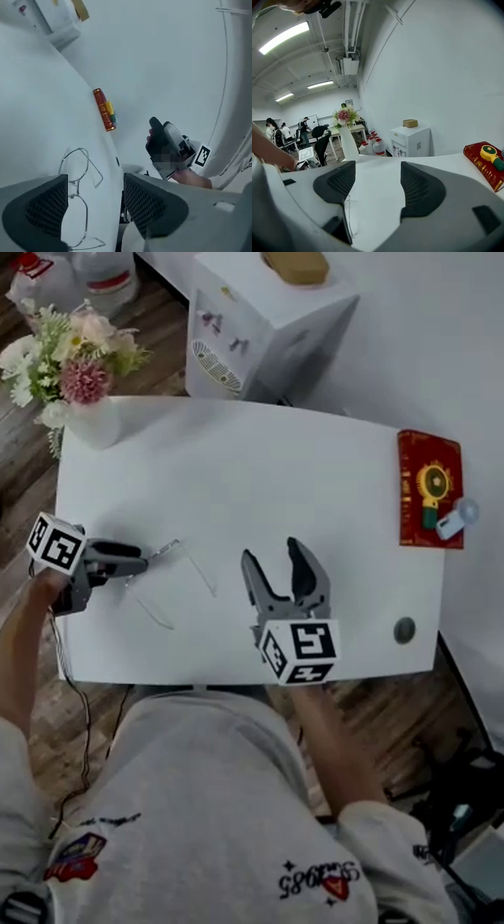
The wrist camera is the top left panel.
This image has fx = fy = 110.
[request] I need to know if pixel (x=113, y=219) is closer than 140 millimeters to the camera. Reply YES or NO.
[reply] NO
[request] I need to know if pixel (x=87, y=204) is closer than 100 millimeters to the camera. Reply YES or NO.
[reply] NO
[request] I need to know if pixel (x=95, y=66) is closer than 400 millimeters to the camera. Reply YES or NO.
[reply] NO
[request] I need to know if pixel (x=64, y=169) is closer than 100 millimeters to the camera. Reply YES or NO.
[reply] NO
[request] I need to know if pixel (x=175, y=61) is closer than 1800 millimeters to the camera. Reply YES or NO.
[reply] YES
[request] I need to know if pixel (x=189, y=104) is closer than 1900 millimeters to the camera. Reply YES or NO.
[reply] YES
